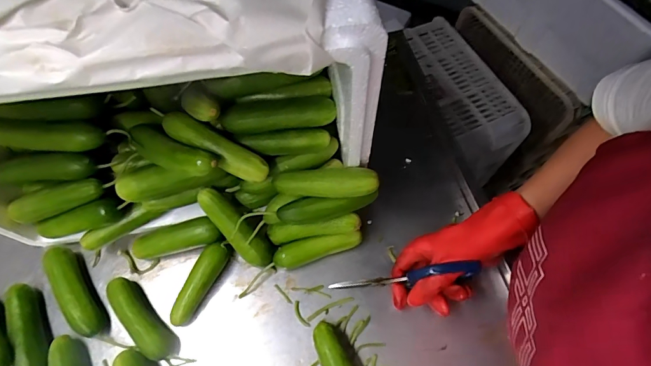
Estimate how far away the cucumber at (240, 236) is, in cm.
43.8
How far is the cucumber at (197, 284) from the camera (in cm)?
44.8
